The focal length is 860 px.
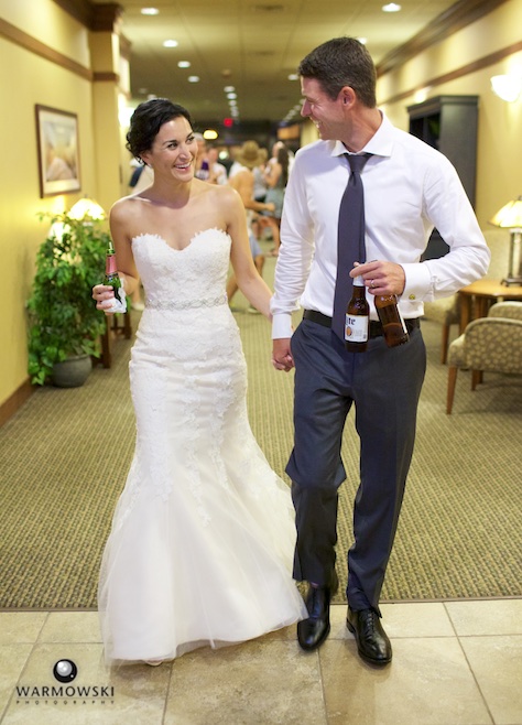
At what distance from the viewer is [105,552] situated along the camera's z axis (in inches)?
115

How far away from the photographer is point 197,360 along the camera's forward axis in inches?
116

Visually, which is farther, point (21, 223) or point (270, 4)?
point (270, 4)

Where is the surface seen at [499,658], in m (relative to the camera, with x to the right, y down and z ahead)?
(0.77, 0.96, 2.79)

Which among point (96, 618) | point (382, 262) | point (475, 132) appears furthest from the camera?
point (475, 132)

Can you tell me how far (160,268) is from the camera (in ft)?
9.68

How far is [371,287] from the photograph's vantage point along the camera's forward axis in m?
2.29

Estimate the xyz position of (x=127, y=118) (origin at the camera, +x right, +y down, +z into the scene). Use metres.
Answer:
(-1.74, -3.16, 11.13)

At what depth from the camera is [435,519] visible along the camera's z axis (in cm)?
396

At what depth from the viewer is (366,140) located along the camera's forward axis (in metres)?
2.48

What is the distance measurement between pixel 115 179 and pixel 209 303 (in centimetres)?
733

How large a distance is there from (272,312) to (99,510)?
1.72 metres

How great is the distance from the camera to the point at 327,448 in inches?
104

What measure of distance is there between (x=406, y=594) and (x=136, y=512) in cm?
113

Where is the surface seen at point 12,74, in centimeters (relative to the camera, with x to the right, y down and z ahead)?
(-179, -207, 617)

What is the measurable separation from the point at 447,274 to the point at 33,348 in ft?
14.8

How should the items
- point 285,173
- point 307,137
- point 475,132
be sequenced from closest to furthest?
1. point 475,132
2. point 285,173
3. point 307,137

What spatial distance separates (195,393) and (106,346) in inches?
167

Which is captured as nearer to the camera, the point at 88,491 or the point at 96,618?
the point at 96,618

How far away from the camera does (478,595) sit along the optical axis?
3.22 m

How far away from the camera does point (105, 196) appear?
999 cm

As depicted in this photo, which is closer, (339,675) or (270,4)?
(339,675)

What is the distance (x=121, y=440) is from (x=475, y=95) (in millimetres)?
5999
